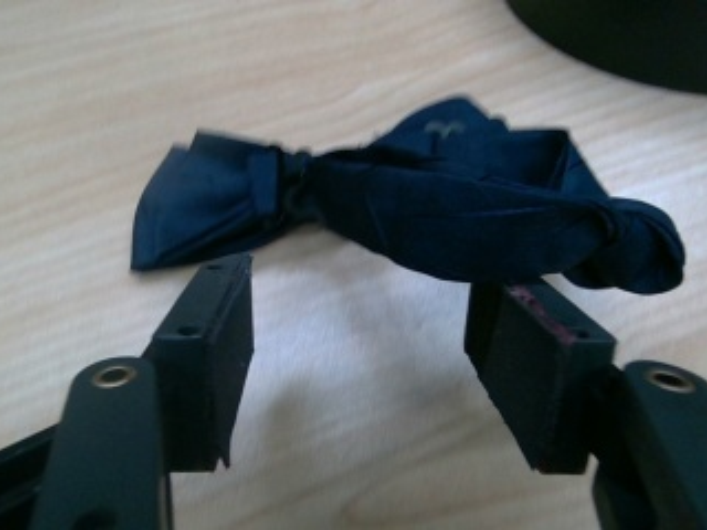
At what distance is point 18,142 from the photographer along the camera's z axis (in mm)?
169

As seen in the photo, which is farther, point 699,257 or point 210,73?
point 210,73

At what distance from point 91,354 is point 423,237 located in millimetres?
95

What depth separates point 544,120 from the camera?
16.4 cm

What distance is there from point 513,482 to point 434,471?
0.67 inches

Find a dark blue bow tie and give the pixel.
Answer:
[423,204]

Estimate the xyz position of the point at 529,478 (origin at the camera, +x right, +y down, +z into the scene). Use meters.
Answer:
(0.038, 0.047, 0.107)

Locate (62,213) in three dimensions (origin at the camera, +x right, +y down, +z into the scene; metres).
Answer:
(-0.096, -0.017, 0.150)

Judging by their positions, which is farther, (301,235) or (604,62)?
(604,62)

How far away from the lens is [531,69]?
6.99 inches

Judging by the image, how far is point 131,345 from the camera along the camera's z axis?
4.95 inches

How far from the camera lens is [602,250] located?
3.51 inches

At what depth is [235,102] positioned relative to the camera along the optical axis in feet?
0.575

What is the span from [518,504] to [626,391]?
0.051 metres

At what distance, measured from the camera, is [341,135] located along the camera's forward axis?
0.538 ft

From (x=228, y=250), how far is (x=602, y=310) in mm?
101

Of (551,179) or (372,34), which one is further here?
(372,34)

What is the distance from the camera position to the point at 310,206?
128 millimetres
